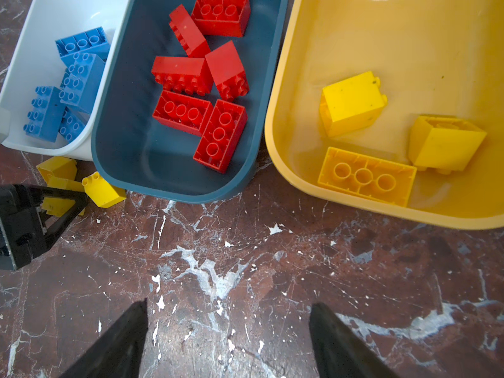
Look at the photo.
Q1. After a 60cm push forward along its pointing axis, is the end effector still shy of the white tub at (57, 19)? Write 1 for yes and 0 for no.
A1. 0

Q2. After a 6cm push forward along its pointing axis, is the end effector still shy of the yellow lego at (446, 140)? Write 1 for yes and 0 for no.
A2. 1

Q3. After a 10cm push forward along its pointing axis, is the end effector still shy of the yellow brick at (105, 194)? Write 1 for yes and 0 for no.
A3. 1

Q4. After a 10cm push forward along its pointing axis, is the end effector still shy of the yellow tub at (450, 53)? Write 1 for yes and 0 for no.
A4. 1

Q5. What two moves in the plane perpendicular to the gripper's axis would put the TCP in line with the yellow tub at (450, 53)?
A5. Right: 19.9cm, up: 10.6cm

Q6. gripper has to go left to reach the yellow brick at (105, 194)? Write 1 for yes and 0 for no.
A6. 1

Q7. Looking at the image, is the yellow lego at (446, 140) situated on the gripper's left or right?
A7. Right

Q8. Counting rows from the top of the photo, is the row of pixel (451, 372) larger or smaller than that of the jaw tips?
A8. Larger

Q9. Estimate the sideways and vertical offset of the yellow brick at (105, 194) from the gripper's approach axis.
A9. Left: 14.1cm, down: 2.7cm

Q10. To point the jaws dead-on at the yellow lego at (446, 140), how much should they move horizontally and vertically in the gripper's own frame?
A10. Right: 16.4cm, up: 4.8cm

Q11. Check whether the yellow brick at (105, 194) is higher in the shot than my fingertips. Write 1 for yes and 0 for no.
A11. 1

